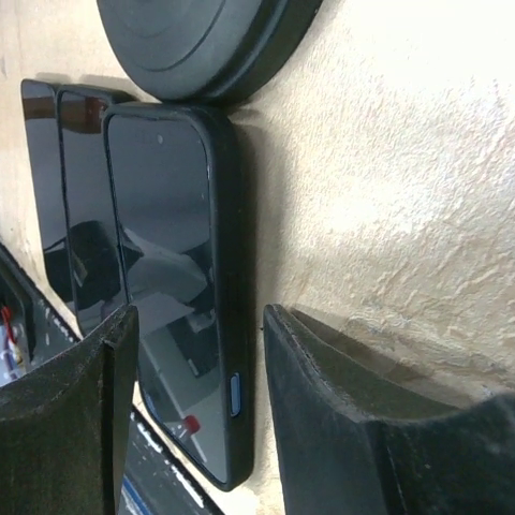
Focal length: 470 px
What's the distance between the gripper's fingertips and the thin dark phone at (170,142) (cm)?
5.5 centimeters.
